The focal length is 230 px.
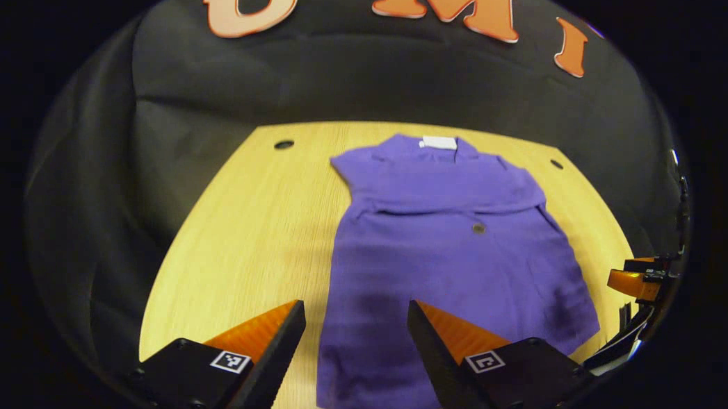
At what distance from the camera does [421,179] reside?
46.2 centimetres

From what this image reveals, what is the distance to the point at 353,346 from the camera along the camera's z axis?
211 millimetres

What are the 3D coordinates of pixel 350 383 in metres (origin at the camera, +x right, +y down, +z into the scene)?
(-0.012, 0.231, 0.174)

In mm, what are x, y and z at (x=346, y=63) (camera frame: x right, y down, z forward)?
(-40, -420, 469)

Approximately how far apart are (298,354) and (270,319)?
0.546ft

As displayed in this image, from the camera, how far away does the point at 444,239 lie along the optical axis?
1.117 ft

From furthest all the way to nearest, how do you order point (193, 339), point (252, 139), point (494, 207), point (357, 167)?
1. point (252, 139)
2. point (357, 167)
3. point (494, 207)
4. point (193, 339)

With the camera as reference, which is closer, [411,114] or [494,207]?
[494,207]

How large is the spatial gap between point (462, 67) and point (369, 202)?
19.55 inches

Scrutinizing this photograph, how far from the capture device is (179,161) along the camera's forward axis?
634 mm

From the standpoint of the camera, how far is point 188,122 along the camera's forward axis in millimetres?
562

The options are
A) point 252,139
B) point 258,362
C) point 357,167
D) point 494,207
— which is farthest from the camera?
point 252,139

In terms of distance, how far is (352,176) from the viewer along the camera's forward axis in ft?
1.521

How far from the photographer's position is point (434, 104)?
57.9cm

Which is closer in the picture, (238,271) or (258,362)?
(258,362)

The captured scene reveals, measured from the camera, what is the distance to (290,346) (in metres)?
0.096

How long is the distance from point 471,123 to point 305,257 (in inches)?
26.51

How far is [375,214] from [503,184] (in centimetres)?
33.4

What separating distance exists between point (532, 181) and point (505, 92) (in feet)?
1.067

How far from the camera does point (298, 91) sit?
545 millimetres

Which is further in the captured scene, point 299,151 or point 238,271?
point 299,151

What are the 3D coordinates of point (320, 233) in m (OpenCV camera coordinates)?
(-0.070, 0.053, 0.348)

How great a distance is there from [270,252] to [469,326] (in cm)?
30.3
